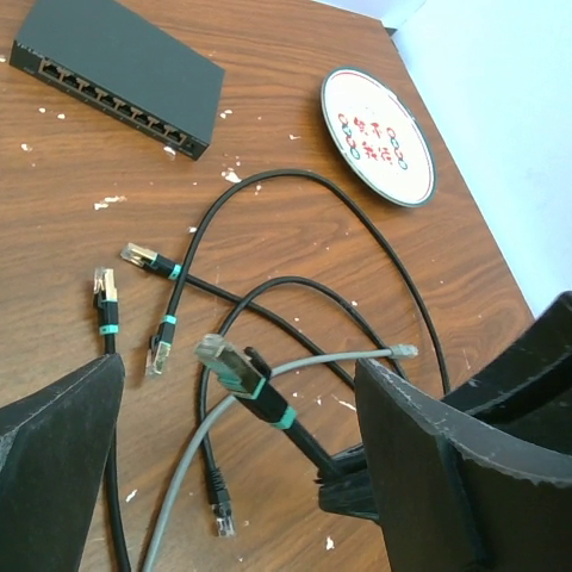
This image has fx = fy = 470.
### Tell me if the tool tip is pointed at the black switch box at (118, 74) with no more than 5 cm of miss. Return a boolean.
false

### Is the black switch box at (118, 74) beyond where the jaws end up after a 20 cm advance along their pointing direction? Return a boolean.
true

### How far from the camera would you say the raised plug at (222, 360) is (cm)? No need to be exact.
15 cm

